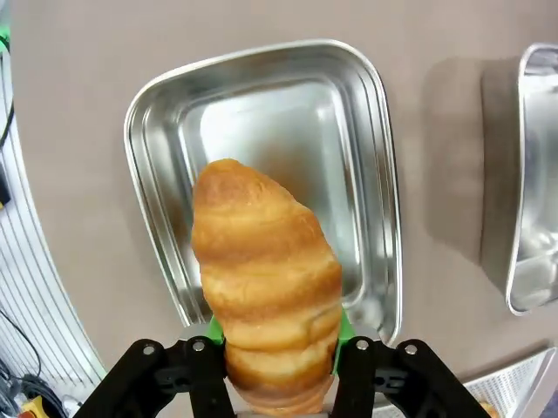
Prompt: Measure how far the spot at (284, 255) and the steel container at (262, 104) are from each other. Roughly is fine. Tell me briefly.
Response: Estimated: 12 centimeters.

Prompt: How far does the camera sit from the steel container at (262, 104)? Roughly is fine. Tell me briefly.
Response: I'd estimate 18 centimeters.

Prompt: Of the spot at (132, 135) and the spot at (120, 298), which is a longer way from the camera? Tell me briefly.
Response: Farther: the spot at (120, 298)

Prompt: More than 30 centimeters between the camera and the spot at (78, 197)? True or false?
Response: False

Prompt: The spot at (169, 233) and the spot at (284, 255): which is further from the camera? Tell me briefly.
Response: That's the spot at (169, 233).

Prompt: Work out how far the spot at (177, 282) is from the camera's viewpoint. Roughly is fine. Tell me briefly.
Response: 17 centimeters from the camera.

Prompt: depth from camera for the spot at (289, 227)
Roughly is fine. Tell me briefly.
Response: It's 10 centimeters away.

